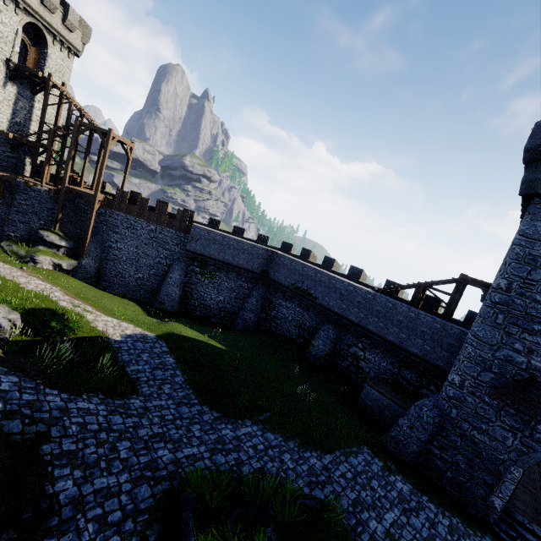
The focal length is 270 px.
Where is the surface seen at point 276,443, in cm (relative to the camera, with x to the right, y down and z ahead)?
(27, 744, 1165)

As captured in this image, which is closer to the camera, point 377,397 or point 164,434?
point 164,434

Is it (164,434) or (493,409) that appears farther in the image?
(493,409)

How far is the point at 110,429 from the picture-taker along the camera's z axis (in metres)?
9.06

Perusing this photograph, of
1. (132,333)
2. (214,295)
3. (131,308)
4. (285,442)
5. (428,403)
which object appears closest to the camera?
(285,442)

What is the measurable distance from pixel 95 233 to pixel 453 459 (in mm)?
31414

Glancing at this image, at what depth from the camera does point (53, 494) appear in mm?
6867

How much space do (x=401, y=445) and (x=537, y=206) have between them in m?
12.7

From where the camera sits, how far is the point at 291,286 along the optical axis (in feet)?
79.4

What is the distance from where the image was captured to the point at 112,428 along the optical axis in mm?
9125

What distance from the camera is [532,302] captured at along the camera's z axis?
1152 centimetres

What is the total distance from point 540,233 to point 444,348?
775 cm

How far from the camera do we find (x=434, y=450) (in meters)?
13.0

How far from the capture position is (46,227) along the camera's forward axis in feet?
82.6

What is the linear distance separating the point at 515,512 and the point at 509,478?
208 cm

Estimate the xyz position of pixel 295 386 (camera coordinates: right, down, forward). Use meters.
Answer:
(1.53, 7.14, 16.61)

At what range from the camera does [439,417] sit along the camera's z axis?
13.2 meters

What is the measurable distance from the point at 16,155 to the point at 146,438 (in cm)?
3177

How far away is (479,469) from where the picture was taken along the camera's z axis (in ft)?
39.3

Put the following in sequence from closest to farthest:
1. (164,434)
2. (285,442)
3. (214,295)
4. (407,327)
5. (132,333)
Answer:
1. (164,434)
2. (285,442)
3. (132,333)
4. (407,327)
5. (214,295)

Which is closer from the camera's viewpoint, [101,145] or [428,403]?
[428,403]

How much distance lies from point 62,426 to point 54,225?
2374 centimetres

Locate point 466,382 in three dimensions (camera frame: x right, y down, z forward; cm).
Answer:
(920, 527, 1272)
